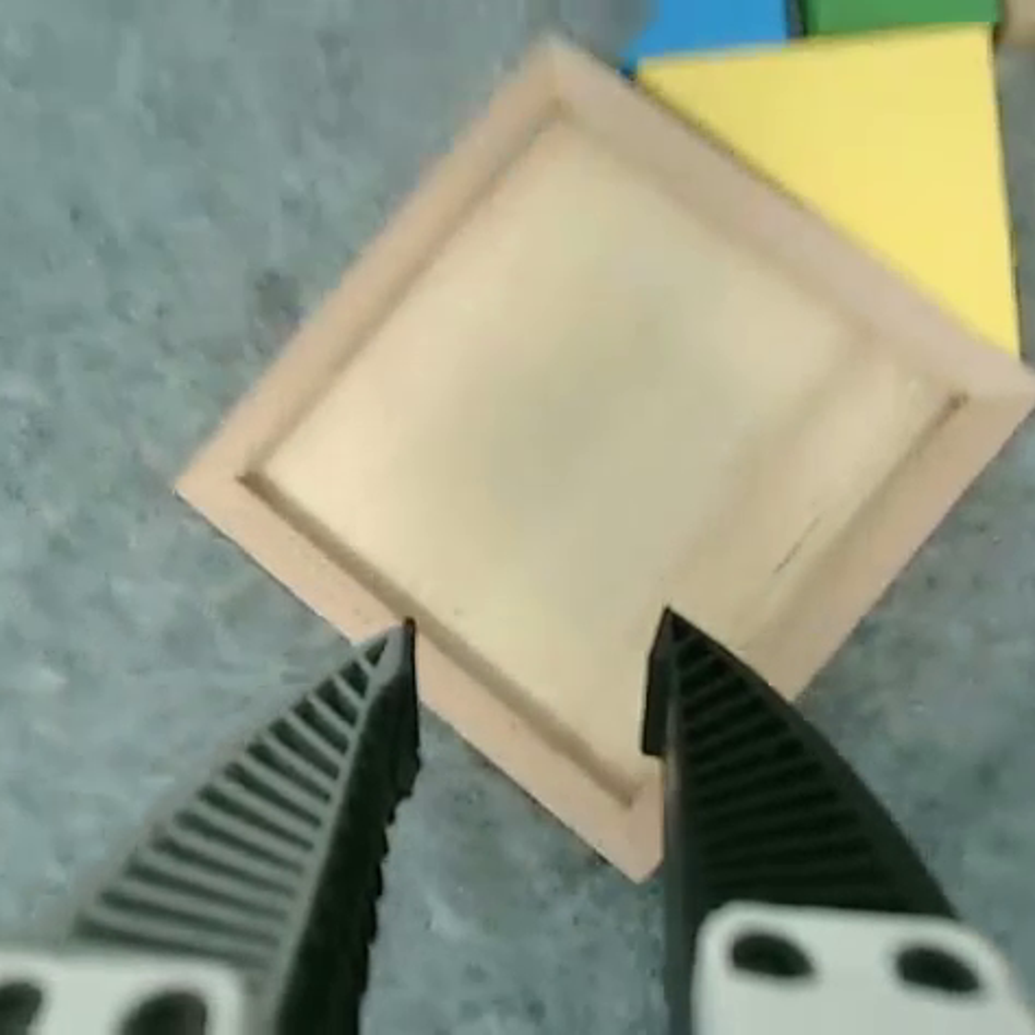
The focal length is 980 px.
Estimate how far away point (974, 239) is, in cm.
18.3
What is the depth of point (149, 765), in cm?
20.1
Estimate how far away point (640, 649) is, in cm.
19.1
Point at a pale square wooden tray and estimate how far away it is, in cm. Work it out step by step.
Location: (590, 424)
Edge pixels: (373, 242), (846, 636)
Apparent span = √((846 − 373)² + (636 − 242)²) = 616 px
Real span ≈ 11.8 cm
Depth = focal length × real span / apparent span = 980 × 11.8 / 616 = 18.8 cm
